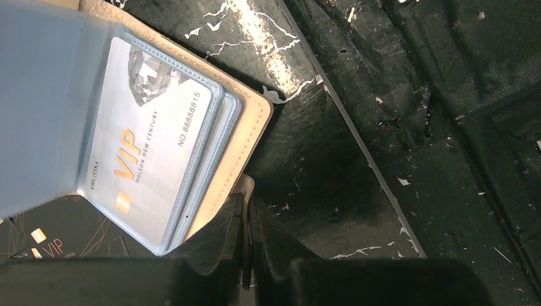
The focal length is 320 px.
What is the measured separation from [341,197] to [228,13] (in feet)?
0.299

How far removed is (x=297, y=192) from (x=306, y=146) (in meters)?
0.023

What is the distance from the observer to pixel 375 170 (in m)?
0.140

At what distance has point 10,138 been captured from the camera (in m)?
0.117

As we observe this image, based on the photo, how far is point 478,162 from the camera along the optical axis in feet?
0.426

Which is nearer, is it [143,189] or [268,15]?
[268,15]

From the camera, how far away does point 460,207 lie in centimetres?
14.4

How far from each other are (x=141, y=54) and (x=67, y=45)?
1.17 inches

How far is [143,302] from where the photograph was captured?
0.097 ft

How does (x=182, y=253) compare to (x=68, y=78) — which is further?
(x=68, y=78)

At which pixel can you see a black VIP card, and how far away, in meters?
[56,238], 0.200 meters

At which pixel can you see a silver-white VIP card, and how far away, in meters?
(143, 146), 0.145 meters

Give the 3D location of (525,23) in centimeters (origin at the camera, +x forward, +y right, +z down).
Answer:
(11.1, 8.4, -4.3)

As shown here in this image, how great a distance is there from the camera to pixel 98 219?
0.184 meters

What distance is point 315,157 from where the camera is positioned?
0.139 m

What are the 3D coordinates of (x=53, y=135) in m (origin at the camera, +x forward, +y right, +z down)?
(0.137, -0.099, -0.008)

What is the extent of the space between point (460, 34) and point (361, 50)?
0.111ft

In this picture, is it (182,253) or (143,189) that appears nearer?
(182,253)

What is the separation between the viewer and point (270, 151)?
0.470 feet
